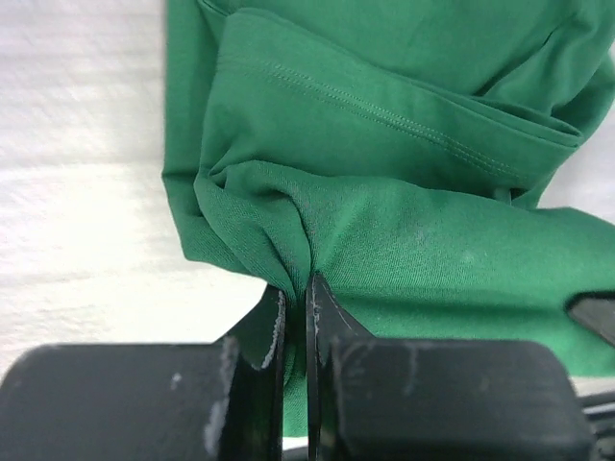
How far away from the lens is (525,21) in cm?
19.2

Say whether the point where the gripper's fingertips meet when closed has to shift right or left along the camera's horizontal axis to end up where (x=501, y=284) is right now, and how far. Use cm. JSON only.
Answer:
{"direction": "right", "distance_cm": 8.2}

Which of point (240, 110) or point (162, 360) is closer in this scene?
point (162, 360)

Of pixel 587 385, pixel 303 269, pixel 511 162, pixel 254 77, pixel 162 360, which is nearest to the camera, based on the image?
pixel 162 360

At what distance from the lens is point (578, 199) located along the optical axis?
26.4cm

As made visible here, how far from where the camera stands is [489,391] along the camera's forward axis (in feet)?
0.10

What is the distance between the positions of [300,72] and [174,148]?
0.07 meters

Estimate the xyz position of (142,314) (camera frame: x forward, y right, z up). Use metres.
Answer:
(0.229, -0.101, -0.050)

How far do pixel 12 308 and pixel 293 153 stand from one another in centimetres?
18.2

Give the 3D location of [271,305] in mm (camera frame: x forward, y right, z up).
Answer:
(106, -10, -21)

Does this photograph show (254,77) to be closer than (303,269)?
No

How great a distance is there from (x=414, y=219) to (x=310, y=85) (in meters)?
0.08

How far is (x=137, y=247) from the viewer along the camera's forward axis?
0.700ft

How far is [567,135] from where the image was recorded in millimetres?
181

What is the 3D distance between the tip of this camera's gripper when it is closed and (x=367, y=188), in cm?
4.5

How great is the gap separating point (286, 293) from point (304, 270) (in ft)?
0.06

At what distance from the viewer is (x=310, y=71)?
17.0cm

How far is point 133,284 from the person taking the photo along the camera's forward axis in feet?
0.72

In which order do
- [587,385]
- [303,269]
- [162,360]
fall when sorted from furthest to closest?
[587,385], [303,269], [162,360]

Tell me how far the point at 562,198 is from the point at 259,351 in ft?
0.88

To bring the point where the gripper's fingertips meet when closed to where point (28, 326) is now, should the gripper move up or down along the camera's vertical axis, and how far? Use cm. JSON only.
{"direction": "down", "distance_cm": 3.6}

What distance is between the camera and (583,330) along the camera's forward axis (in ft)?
0.55

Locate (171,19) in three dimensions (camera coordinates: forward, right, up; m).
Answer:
(0.175, -0.064, 0.100)

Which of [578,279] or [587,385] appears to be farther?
[587,385]

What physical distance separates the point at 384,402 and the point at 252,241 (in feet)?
0.36

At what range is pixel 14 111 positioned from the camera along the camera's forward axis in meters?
0.18

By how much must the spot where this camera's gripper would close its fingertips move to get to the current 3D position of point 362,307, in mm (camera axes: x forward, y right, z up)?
(6, 26, -13)
